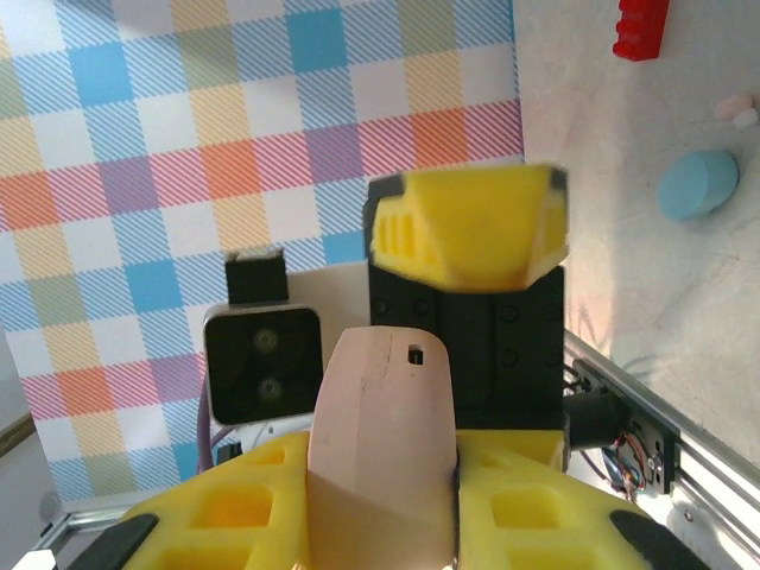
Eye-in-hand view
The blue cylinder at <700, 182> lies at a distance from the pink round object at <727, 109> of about 4.6 centimetres.
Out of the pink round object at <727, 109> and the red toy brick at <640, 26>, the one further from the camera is the red toy brick.
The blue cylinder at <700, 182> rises 2.7 centimetres from the work surface.
